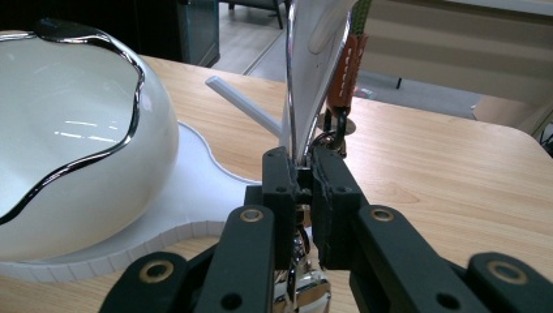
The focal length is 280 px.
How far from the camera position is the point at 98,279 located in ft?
0.550

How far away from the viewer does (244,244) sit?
0.061 metres

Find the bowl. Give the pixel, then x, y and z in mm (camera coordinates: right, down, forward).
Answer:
(65, 142), at (-147, -9, 197)

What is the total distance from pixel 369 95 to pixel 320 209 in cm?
203.2

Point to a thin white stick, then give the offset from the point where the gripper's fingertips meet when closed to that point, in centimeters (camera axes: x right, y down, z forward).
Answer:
(244,103), offset (-2.5, -3.4, 3.8)

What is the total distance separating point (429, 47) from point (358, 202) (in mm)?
1525

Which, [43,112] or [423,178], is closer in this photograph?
[43,112]

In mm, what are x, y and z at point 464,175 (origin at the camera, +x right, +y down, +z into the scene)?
(191, 19, 285)

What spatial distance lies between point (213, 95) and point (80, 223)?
254mm

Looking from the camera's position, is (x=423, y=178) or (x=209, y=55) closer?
(x=423, y=178)

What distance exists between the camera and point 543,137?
1418mm

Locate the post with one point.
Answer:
(311, 64)

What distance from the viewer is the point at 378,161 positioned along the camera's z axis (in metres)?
0.289

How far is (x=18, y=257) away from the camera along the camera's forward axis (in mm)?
129

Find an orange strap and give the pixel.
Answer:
(342, 72)

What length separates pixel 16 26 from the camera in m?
1.061

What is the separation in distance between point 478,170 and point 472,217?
0.078 meters

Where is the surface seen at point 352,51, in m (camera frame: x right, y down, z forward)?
(0.028, -0.039, 0.104)

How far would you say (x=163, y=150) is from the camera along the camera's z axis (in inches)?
6.08

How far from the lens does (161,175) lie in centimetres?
15.9

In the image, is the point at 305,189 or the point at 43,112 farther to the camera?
the point at 43,112
